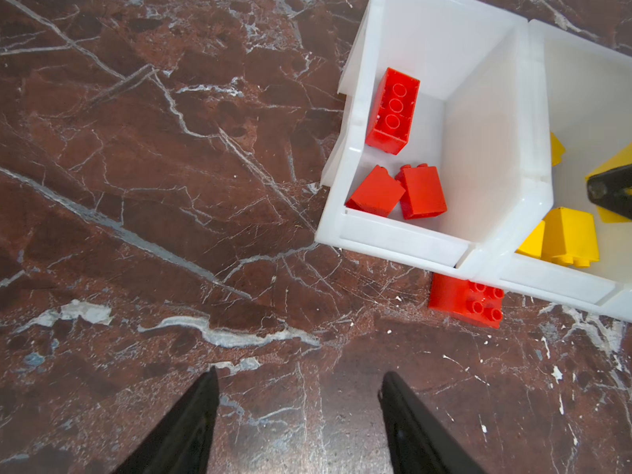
point (182, 450) distance to camera - 67 millimetres
far object point (164, 360) vs point (463, 372) - point (463, 372)
point (391, 361) depth value - 209 millimetres
proximity winner point (276, 157) vs point (560, 204) - point (276, 157)
camera-to-point (187, 113) distance - 217 millimetres
Euclidean distance point (391, 361) to point (463, 372) - 62 millimetres
